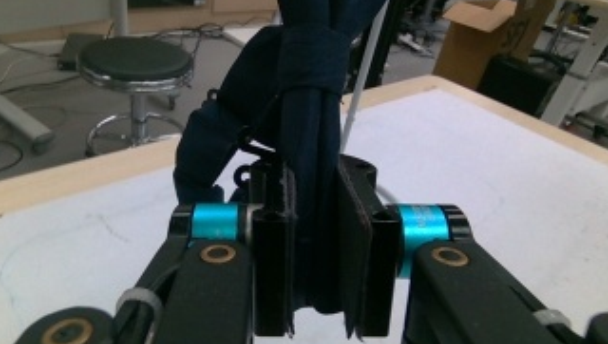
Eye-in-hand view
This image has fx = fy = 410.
1. How much distance lies between the spot at x=420, y=162 and the dark navy strap at x=318, y=82, point to point? Tell me briefly.
They're about 383 mm apart.
2. The dark navy strap at x=318, y=82 — depth? Tell me briefly.
It's 91 mm away.
3. In this picture, how far from the camera is the spot at x=179, y=8? Tell me briefly.
I'd estimate 2649 mm.
4. the depth at the spot at x=420, y=162? Tell me briefly.
It's 454 mm away.
5. camera to the spot at x=59, y=128 distance pls
Tell me briefly.
I'd estimate 1476 mm.
6. Q: distance between the spot at x=179, y=8 and the spot at x=59, y=128? Tell me briefly.
Estimated: 1488 mm.
